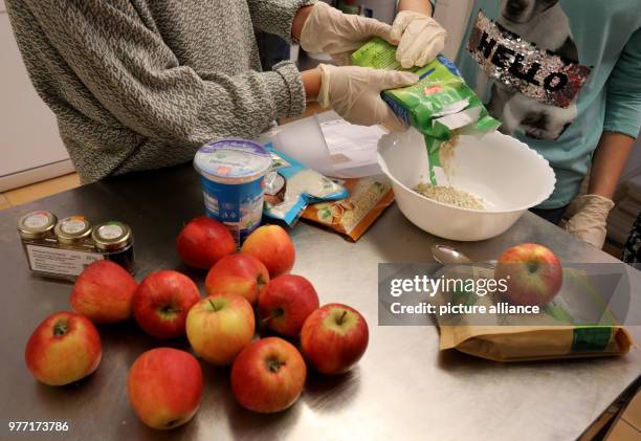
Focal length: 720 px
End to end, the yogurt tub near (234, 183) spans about 12 cm.
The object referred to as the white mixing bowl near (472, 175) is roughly 24 cm long.
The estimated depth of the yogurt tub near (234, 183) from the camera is 81 cm.
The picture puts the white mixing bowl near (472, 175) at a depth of 104 cm.
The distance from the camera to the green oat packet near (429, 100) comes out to 92 cm.
